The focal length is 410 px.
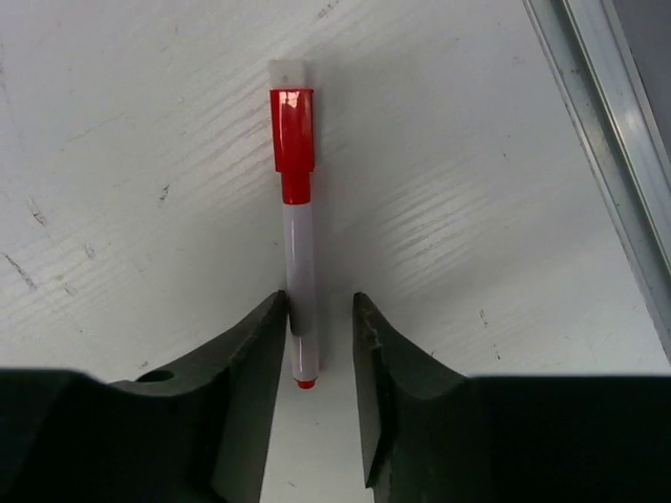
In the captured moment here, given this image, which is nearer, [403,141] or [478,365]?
[403,141]

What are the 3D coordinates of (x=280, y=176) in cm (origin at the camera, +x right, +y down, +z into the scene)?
(-1.8, -2.7, 13.4)

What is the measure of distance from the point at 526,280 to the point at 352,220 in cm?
6.6

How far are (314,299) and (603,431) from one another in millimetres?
118

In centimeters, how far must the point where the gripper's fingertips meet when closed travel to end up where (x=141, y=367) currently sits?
7.6

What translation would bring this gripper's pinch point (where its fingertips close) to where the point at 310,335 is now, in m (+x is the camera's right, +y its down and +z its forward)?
(-0.003, 0.012, 0.000)

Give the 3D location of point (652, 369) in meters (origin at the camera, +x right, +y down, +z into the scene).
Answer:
(0.124, 0.044, 0.159)

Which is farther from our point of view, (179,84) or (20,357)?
(20,357)

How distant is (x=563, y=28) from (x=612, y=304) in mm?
96

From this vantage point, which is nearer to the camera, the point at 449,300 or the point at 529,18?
the point at 529,18

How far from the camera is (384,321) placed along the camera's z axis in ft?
0.38

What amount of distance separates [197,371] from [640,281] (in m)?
0.15

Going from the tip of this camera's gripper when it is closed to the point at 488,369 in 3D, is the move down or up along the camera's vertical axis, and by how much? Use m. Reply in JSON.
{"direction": "down", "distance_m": 0.027}

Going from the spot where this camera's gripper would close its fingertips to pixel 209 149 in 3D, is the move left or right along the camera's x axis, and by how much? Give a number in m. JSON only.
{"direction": "left", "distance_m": 0.034}

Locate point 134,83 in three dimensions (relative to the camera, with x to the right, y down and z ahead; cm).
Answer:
(-6.2, -5.4, 12.5)

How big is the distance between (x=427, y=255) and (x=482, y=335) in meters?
0.04

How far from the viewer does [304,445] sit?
17.4 centimetres

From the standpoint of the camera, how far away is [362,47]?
121mm

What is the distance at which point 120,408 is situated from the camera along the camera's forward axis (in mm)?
43

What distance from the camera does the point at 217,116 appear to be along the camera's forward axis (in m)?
0.13

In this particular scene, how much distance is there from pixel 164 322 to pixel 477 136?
128mm

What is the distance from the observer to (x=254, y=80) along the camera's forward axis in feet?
0.41

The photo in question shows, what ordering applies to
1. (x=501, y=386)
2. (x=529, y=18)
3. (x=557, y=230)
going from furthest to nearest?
(x=557, y=230) → (x=529, y=18) → (x=501, y=386)

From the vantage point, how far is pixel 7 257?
145 millimetres

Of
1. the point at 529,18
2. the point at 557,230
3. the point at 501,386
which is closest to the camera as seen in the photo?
the point at 501,386

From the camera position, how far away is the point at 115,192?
13.7 centimetres

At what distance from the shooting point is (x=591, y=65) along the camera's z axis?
0.413ft
